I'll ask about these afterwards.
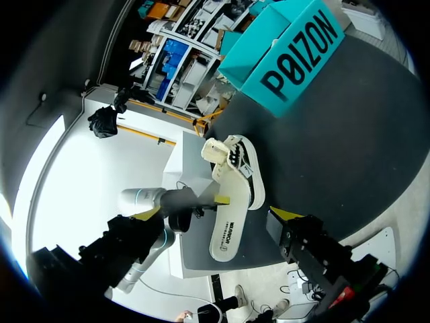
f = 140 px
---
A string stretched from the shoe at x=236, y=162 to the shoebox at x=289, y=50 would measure 317 mm.
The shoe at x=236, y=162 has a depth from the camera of 368 mm.
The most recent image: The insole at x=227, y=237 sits 280 mm from the camera.
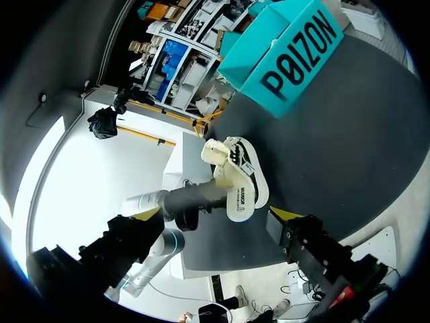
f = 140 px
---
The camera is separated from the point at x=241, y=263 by 338 mm.
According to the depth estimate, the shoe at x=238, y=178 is 364 mm from the camera.
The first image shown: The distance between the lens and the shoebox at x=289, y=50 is 217 mm.
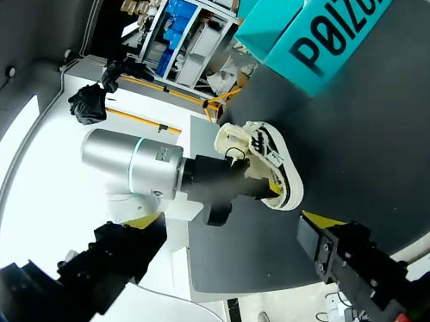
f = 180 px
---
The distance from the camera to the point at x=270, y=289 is 324 mm.
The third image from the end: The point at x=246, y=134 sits 487 mm from the camera.
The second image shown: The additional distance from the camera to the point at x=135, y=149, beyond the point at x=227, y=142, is 1375 mm.
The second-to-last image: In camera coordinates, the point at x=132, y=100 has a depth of 1847 mm.
